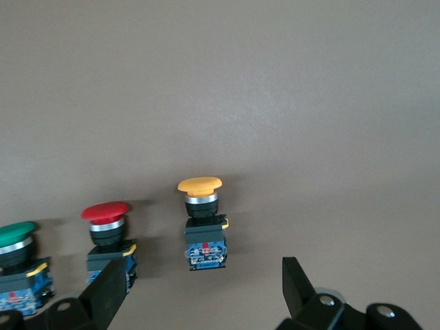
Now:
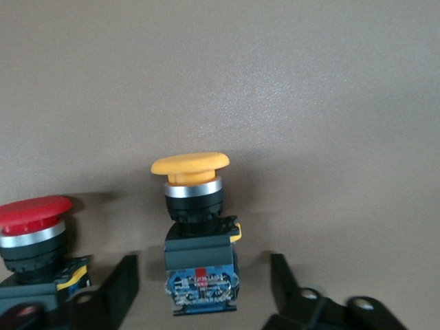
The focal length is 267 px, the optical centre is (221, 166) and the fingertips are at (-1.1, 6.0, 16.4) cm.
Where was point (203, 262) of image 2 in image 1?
[206, 240]
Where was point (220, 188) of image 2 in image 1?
[216, 198]
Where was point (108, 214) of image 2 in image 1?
[147, 213]
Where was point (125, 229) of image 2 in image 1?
[158, 222]
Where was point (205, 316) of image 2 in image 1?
[208, 271]
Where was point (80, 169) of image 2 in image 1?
[131, 185]
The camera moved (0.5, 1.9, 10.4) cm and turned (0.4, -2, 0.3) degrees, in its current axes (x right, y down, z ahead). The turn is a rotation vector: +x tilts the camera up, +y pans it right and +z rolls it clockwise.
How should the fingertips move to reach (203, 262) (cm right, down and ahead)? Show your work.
Same point in image 1: (206, 240)
Lens distortion: small
Corrected for the turn = (206, 240) rotated by (-0.4, 2, -0.3) degrees = (216, 242)
Shift in y = 242 - 262 = -20 px
Pixels from centre = 242 - 166 = 76 px
Depth = (focal length * move down - pixels from centre * move ahead) / shift = (267 * 1.9 - 76 * 10.4) / (-20) = (507.3 - 790.4) / (-20) = -283.1 / (-20) = 14.2 cm
Right of the camera = (x - centre x) * depth / focal length = (203 - 221) * 14.2 / 267 = -1.0 cm
Down from the camera = (y - centre y) * depth / focal length = (262 - 166) * 14.2 / 267 = 5.1 cm
Offset = (right, down, depth) - fingertips = (-1.0, 5.1, 14.2) - (-1.1, 6.0, 16.4) = (0.1, -0.9, -2.2) cm
Between the fingers? maybe
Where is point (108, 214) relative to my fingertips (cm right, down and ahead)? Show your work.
Same point in image 1: (147, 213)
Lens distortion: small
Corrected for the turn = (147, 213) rotated by (-0.4, 2, -0.3) degrees = (157, 215)
Shift in x = 157 - 108 = 49 px
Pixels from centre = 157 - 221 = -64 px
Depth = (focal length * move right - pixels from centre * move ahead) / shift = (267 * 0.5 - (-64) * 10.4) / 49 = (133.5 - (-665.6)) / 49 = 799.1 / 49 = 16.3 cm
Right of the camera = (x - centre x) * depth / focal length = (108 - 221) * 16.3 / 267 = -6.9 cm
Down from the camera = (y - centre y) * depth / focal length = (214 - 166) * 16.3 / 267 = 2.9 cm
Offset = (right, down, depth) - fingertips = (-6.9, 2.9, 16.3) - (-1.1, 6.0, 16.4) = (-5.8, -3.1, -0.1) cm
Between the fingers? no
